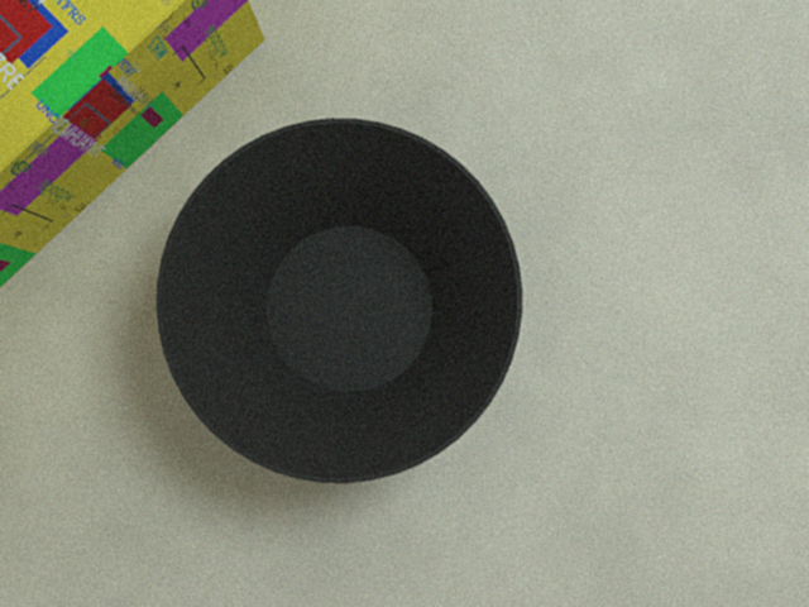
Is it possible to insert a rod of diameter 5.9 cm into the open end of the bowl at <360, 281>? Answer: Yes.
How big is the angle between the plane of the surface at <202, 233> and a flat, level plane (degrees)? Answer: 64 deg.
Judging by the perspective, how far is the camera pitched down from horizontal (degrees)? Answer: 86 deg.
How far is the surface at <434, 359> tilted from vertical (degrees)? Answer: 28 deg.
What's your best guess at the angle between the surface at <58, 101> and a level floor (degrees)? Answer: 1 deg.
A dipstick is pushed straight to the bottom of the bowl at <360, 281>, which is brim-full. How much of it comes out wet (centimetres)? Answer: 4.2 cm.
